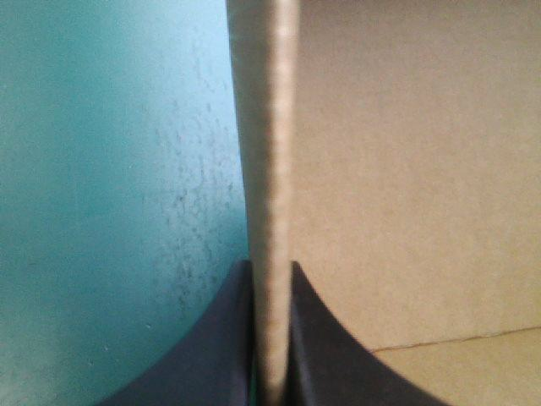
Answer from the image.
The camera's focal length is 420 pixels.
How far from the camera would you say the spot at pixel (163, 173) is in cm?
32.6
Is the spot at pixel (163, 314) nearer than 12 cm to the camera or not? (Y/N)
N.
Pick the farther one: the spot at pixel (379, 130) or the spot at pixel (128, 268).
spot at pixel (128, 268)
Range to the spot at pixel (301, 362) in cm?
7.1
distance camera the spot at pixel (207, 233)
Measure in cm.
31.6
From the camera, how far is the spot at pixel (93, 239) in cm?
30.5
